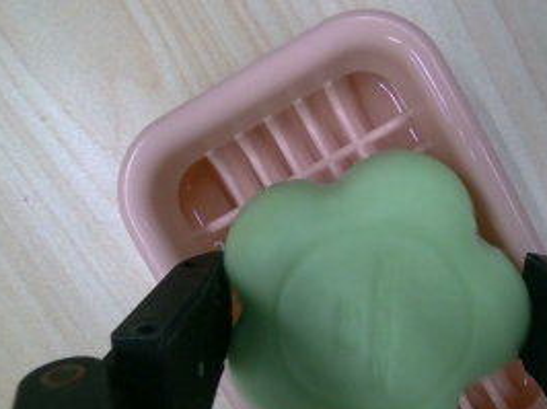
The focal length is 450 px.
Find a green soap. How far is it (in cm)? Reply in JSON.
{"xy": [387, 309], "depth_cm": 6.9}
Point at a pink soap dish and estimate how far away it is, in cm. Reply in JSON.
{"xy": [350, 95], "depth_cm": 11.9}
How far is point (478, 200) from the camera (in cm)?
10.7
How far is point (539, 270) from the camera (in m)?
0.087
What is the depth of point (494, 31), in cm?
13.1
